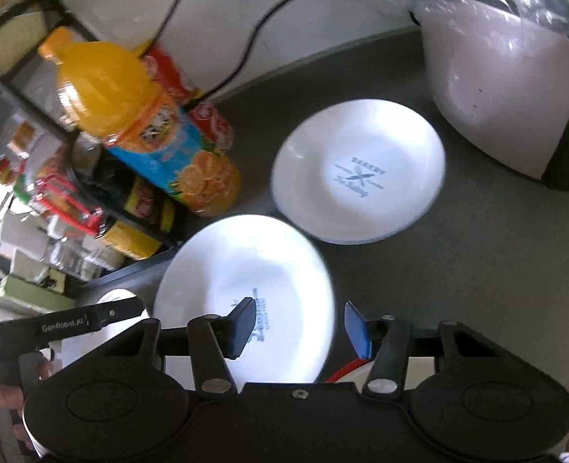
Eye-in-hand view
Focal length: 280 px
<question>How far from the camera would you say the orange juice bottle seen at x=148, y=126 is? Tell me briefly.</question>
<answer>224 millimetres or so.</answer>
<question>Please tell me whether the spot at pixel x=316, y=159 or the spot at pixel x=474, y=82 is farther from the camera. Answer in a sentence.</question>
<answer>That would be the spot at pixel x=316, y=159.</answer>
<question>does the spot at pixel x=98, y=323 exceed 80 millimetres in distance from the camera
(yes/no)</question>
<answer>Yes</answer>
<question>Does the spot at pixel x=527, y=136 appear deeper in the image than the spot at pixel x=511, y=177? (yes/no)</question>
<answer>No</answer>
<question>What depth does the camera see the spot at pixel x=537, y=304 at? Tell me briefly.</question>
<answer>Roughly 165 millimetres from the viewpoint.</answer>
